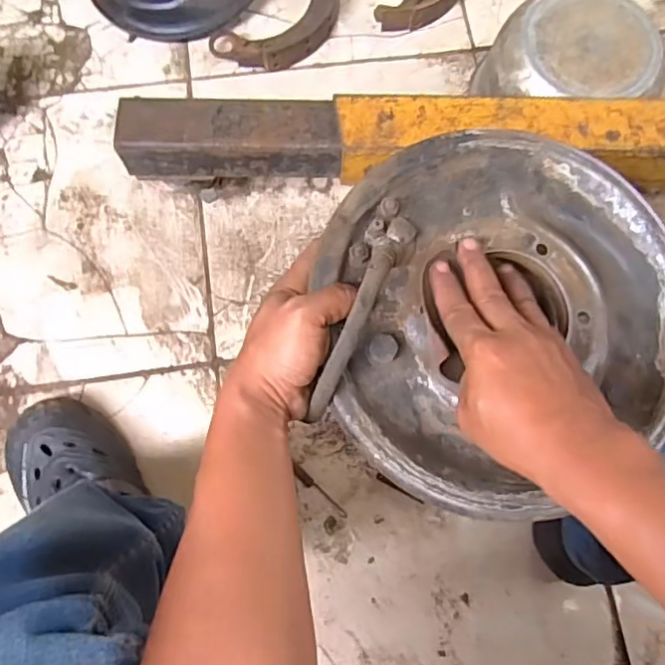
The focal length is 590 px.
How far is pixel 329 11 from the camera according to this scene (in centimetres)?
80.8

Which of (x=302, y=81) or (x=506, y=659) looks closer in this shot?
(x=506, y=659)

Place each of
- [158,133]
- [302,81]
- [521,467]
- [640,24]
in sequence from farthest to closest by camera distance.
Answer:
[302,81] → [640,24] → [158,133] → [521,467]

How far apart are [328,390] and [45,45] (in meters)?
0.74

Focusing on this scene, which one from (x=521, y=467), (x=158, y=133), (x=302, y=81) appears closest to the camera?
(x=521, y=467)

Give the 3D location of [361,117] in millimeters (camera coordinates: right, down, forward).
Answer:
(30, -222, 610)

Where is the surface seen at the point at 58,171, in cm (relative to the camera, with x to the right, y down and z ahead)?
(-35.7, -21.0, 77.3)

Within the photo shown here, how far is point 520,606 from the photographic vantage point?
0.65m

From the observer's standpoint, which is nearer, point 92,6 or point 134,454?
point 134,454

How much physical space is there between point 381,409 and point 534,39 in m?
0.52

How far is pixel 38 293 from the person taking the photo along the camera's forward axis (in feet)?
2.39

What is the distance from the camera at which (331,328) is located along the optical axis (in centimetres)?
38.1

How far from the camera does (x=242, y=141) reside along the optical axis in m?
0.61

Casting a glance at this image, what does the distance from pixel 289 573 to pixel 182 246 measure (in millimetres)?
523

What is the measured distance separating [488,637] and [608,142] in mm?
538

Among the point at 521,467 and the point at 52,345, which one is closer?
the point at 521,467

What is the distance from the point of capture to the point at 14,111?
79.5 centimetres

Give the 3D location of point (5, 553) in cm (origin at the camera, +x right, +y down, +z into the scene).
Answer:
(-19.2, 12.9, 35.4)

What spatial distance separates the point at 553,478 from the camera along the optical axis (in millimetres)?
314

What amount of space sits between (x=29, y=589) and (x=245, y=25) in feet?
2.49

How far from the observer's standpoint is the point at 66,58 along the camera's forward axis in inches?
32.12

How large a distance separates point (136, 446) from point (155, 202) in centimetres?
30.8

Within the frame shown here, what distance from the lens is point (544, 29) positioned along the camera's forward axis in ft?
2.25
